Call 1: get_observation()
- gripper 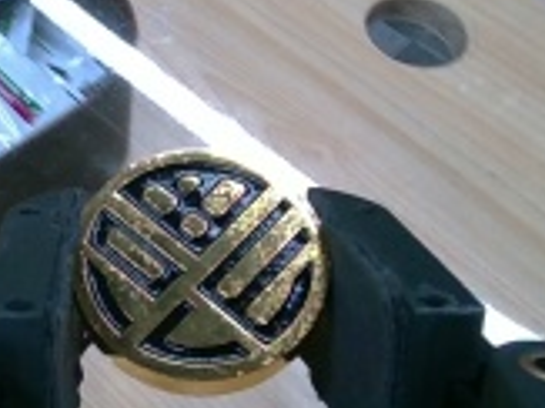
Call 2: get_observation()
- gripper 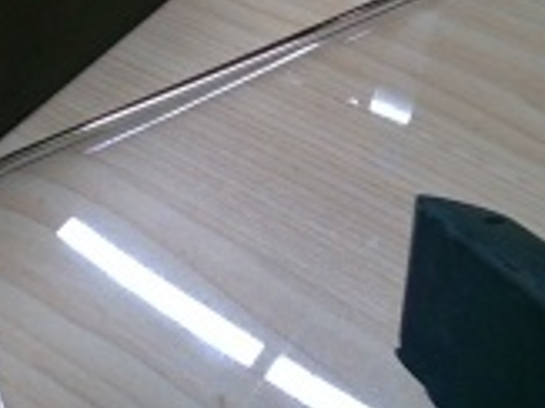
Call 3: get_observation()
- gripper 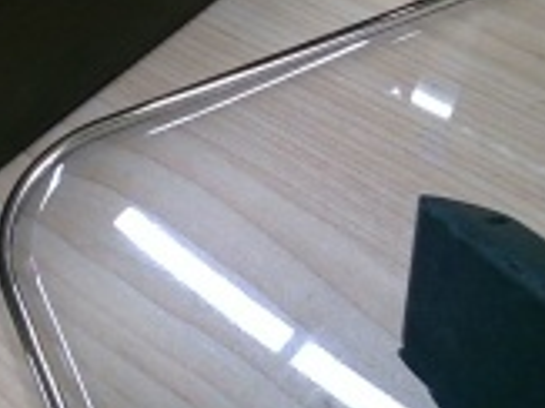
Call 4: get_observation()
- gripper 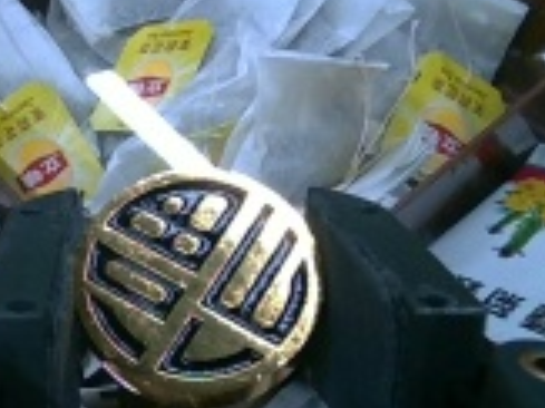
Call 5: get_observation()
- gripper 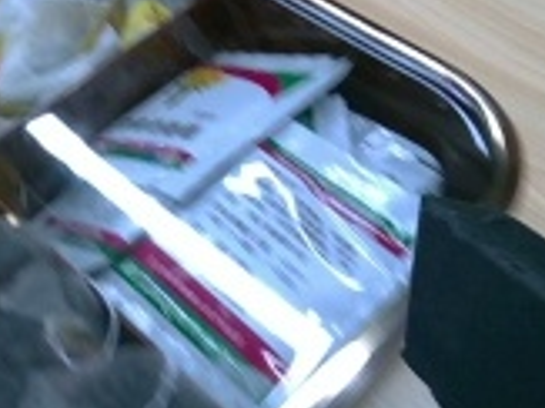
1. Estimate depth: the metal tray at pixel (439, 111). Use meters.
0.238
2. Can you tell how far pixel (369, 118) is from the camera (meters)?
0.254
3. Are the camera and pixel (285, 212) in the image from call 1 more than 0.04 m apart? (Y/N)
Y.
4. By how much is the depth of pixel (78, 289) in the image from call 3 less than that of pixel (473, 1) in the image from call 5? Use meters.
0.189
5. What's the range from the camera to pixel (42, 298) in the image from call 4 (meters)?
0.069
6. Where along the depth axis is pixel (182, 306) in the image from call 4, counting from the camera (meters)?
0.081
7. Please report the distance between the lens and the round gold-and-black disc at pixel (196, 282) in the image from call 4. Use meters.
0.082
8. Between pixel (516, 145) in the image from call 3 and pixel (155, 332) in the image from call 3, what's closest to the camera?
pixel (155, 332) in the image from call 3
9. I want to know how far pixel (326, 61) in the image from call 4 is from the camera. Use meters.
0.170
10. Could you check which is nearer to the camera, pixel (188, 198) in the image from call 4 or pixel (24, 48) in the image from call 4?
pixel (188, 198) in the image from call 4
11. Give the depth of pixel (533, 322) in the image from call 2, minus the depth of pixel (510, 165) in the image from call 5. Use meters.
-0.137
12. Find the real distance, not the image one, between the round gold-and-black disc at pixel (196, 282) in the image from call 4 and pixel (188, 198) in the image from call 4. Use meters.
0.011
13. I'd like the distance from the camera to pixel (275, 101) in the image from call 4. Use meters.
0.162
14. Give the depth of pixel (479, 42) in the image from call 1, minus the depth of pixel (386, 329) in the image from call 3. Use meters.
0.212
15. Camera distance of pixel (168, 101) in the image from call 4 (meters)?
0.156
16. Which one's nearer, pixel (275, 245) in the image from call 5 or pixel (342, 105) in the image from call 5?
pixel (275, 245) in the image from call 5
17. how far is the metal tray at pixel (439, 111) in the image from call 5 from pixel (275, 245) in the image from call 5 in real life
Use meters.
0.071
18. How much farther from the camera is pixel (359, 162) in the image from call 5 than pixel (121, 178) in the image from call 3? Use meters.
0.040
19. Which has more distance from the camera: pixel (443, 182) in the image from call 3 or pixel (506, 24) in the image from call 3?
pixel (506, 24) in the image from call 3
